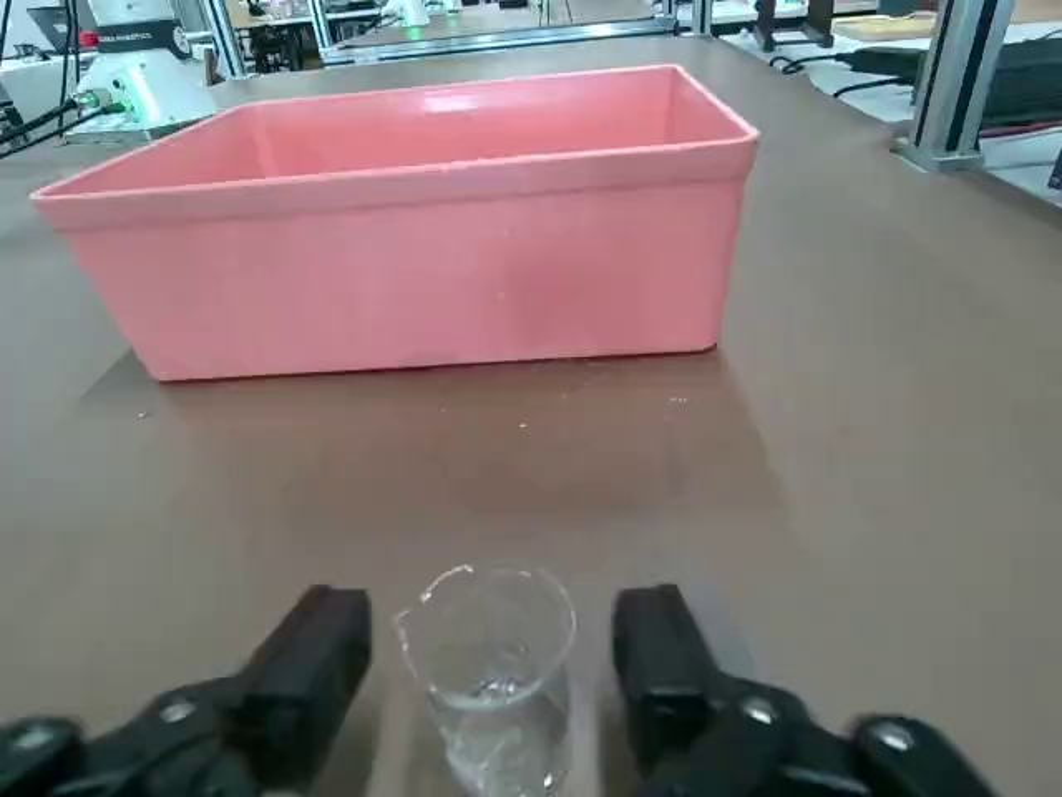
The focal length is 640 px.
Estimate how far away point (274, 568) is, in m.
0.225
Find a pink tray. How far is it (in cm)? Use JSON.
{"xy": [536, 216], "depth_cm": 27.6}
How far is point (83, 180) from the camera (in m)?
0.309
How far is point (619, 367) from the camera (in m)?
0.317
